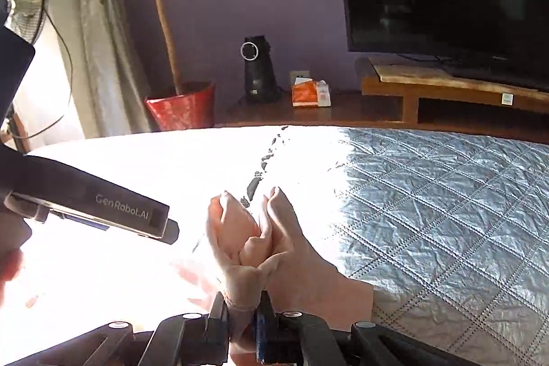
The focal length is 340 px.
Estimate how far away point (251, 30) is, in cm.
105.2
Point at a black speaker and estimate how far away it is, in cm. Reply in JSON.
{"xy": [261, 84], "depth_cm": 112.3}
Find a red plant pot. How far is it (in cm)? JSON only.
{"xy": [191, 109], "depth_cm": 105.3}
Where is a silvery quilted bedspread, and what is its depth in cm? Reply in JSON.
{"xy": [452, 223], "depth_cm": 29.5}
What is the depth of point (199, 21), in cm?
106.4
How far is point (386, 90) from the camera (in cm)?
83.5
